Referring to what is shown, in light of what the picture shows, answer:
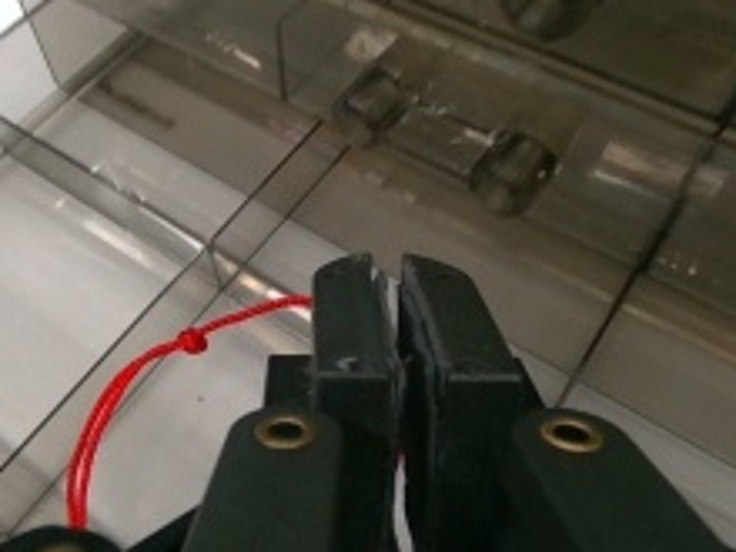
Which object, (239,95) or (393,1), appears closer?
(393,1)

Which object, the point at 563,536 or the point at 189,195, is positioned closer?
the point at 563,536

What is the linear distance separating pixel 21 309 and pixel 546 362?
11.4cm

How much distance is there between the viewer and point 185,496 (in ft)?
0.445

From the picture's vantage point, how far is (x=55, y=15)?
167mm

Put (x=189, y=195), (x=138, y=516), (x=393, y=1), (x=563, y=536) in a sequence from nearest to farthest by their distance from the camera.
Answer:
1. (x=563, y=536)
2. (x=393, y=1)
3. (x=138, y=516)
4. (x=189, y=195)

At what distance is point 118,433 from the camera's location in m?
0.142

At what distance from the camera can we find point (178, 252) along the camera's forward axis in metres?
0.165

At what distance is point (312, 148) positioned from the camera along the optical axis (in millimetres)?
179

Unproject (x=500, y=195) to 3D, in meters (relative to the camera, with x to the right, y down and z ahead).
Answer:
(0.019, -0.012, 0.109)

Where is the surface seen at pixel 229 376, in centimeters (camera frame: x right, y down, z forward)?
(-2.9, 2.1, 14.9)

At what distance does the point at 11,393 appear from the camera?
0.478 ft

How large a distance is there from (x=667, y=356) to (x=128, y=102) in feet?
0.474

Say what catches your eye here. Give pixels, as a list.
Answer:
- red string [192,342]

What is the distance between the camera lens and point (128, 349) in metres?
0.152

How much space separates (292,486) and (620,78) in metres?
0.067

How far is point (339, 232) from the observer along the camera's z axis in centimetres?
16.8

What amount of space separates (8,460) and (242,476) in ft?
0.313
